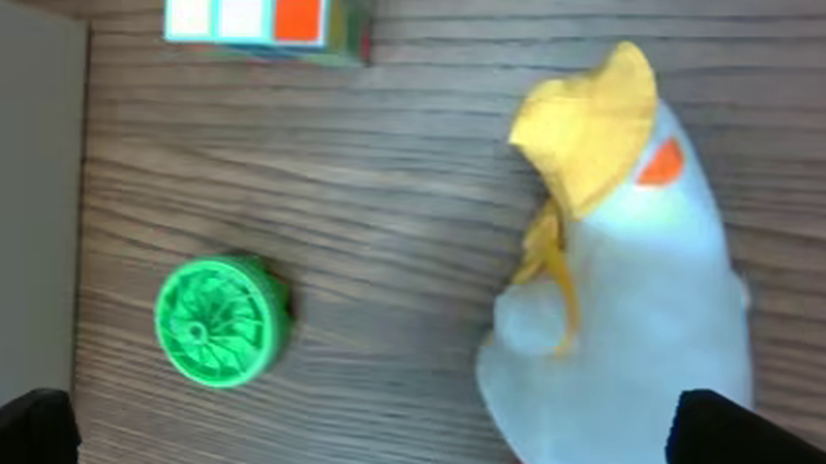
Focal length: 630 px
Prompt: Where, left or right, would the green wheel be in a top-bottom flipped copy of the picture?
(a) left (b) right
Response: a

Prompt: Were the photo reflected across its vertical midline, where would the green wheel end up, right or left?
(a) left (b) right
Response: b

